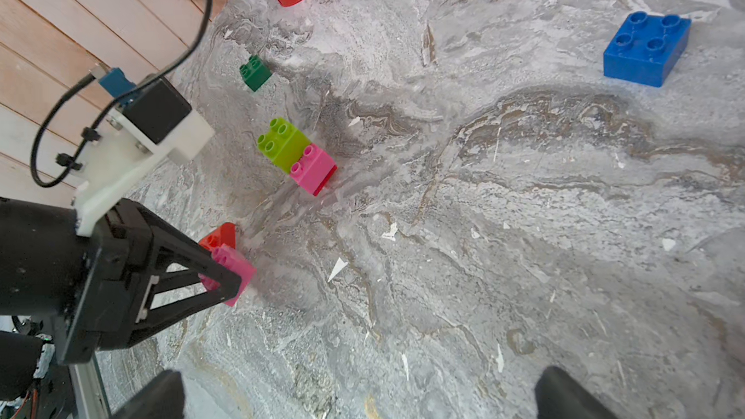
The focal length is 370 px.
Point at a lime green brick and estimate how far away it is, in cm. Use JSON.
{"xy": [283, 143], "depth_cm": 29.4}
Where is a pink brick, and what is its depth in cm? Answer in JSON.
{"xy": [316, 166], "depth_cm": 29.8}
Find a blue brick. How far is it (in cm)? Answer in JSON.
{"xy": [648, 45], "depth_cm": 21.3}
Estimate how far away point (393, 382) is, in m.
0.224
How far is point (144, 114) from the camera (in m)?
0.210
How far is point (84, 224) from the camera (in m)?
0.202
